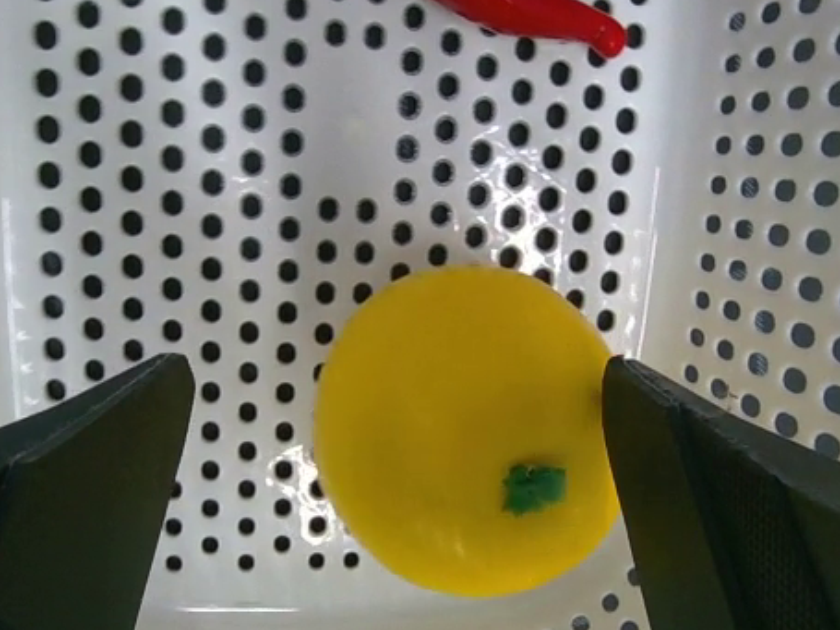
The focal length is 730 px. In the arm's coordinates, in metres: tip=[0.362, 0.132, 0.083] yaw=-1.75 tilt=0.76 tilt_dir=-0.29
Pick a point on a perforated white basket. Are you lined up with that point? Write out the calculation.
Perforated white basket: pixel (133, 109)
Where the gripper would land if lowered straight down: (390, 376)
Offset right in the image ~ -0.064 m
Offset up in the image ~ 0.061 m
Image right, in the arm's axes = (cos(yaw), sin(yaw)) = (cos(-1.75), sin(-1.75)) = (-0.178, -0.984)
Image up, in the arm's axes = (-sin(yaw), cos(yaw)) = (0.984, -0.178)
Move = offset right * image right + offset up * image up = -0.064 * (-0.178, -0.984) + 0.061 * (0.984, -0.178) = (0.071, 0.052) m
New position = tip + move = (0.362, 0.132) + (0.071, 0.052) = (0.433, 0.184) m
Length of the move = sqrt(0.071**2 + 0.052**2) = 0.088 m
Lined up (within 0.02 m)? 0.088 >= 0.02, so no
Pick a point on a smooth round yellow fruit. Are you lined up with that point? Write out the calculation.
Smooth round yellow fruit: pixel (462, 377)
Where the gripper would land if lowered straight down: (390, 376)
Offset right in the image ~ 0.015 m
Offset up in the image ~ 0.001 m
Image right, in the arm's axes = (cos(yaw), sin(yaw)) = (cos(-1.75), sin(-1.75)) = (-0.178, -0.984)
Image up, in the arm's axes = (-sin(yaw), cos(yaw)) = (0.984, -0.178)
Move = offset right * image right + offset up * image up = 0.015 * (-0.178, -0.984) + 0.001 * (0.984, -0.178) = (-0.002, -0.015) m
New position = tip + move = (0.362, 0.132) + (-0.002, -0.015) = (0.360, 0.117) m
Length of the move = sqrt((-0.002)**2 + (-0.015)**2) = 0.015 m
Lined up (within 0.02 m)? 0.015 < 0.02, so yes
